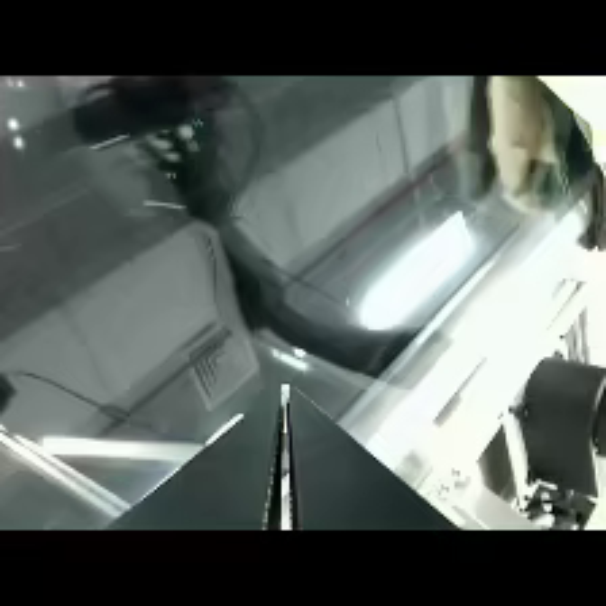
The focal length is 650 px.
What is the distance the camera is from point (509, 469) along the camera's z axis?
680 millimetres

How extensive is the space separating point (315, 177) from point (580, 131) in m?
0.44

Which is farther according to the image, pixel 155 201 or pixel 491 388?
pixel 491 388

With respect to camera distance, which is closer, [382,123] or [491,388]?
[382,123]

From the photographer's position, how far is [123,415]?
0.35 metres

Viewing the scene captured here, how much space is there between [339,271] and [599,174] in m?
0.47

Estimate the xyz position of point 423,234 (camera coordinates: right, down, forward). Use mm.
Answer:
(117, -66, 542)

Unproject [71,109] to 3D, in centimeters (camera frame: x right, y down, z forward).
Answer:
(-9.6, -9.3, 29.7)

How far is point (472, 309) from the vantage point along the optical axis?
617 millimetres

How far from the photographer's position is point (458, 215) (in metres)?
0.58

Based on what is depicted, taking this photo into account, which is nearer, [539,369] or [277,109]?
[277,109]

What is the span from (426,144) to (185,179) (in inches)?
9.65

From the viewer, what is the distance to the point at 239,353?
0.41 m

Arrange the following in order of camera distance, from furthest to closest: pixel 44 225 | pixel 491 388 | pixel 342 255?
1. pixel 491 388
2. pixel 342 255
3. pixel 44 225

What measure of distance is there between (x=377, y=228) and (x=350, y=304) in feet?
0.20

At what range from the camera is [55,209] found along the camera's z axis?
11.85 inches

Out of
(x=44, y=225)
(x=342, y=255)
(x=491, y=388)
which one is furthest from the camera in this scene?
(x=491, y=388)

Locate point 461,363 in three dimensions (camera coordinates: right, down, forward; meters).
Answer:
(0.167, 0.047, 0.608)

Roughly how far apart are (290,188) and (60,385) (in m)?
0.19

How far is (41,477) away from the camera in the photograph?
1.069 ft

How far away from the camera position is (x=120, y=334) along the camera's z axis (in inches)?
13.49

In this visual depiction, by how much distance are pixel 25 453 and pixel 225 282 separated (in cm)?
14.5

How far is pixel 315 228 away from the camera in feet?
1.44
